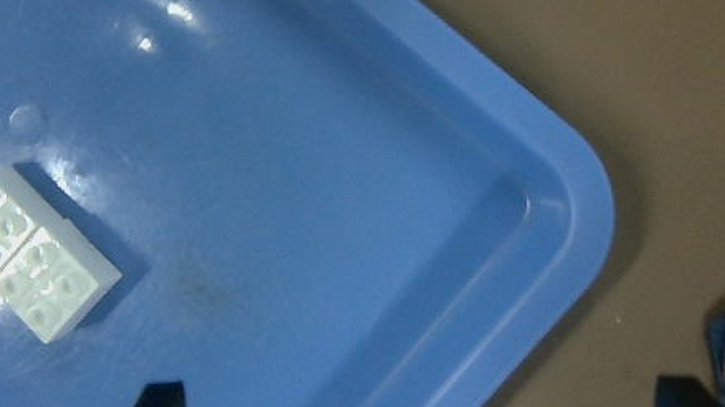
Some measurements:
The estimated distance from the block at (55, 278) to the tray at (346, 220) is 12 centimetres.
The physical width of the block at (55, 278) comes out to 4 centimetres.
Measured from the camera, the tray is 32 centimetres away.
